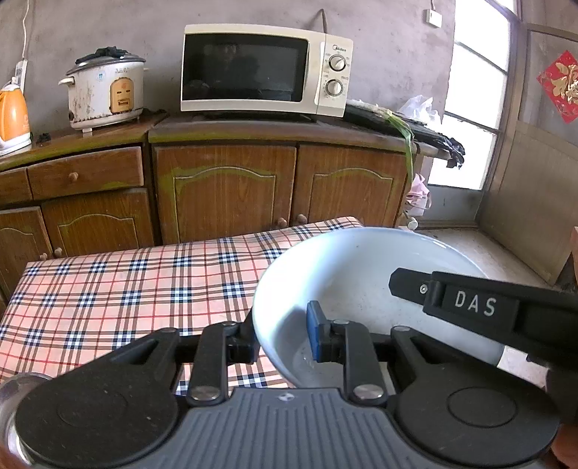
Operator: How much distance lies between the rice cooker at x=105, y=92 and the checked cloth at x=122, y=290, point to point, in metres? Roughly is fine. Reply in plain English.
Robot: They're about 0.58 m apart.
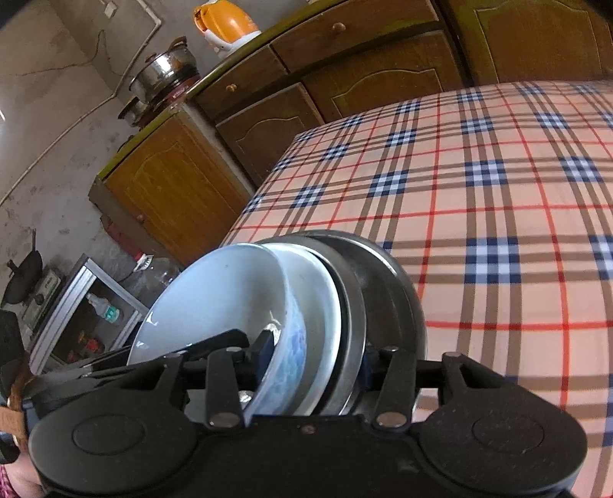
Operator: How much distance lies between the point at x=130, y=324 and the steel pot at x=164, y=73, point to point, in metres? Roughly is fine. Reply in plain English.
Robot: They're about 1.09 m apart.
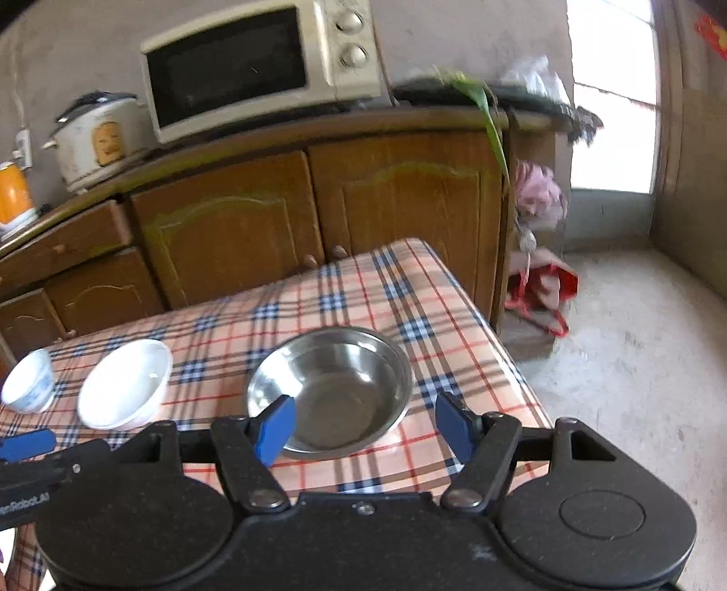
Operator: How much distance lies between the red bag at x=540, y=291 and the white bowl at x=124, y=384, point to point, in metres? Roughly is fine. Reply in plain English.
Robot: They're about 1.05 m apart.
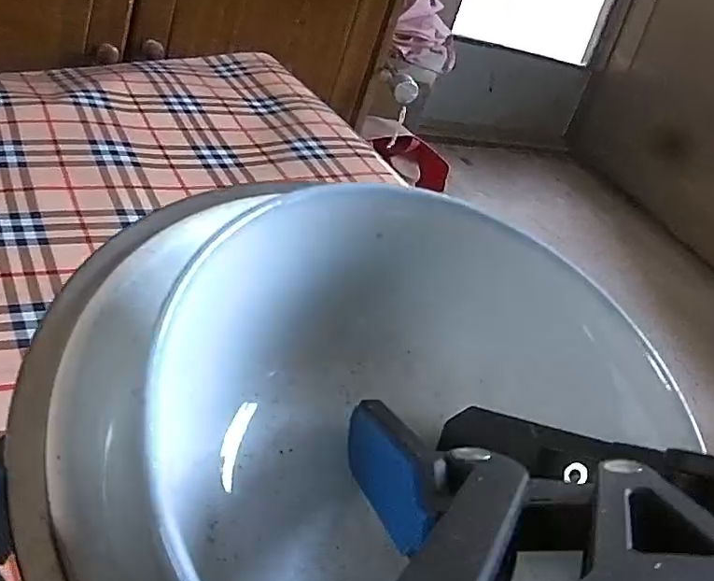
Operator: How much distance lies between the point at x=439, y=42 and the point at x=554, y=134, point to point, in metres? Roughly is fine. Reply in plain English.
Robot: They're about 1.33 m apart.
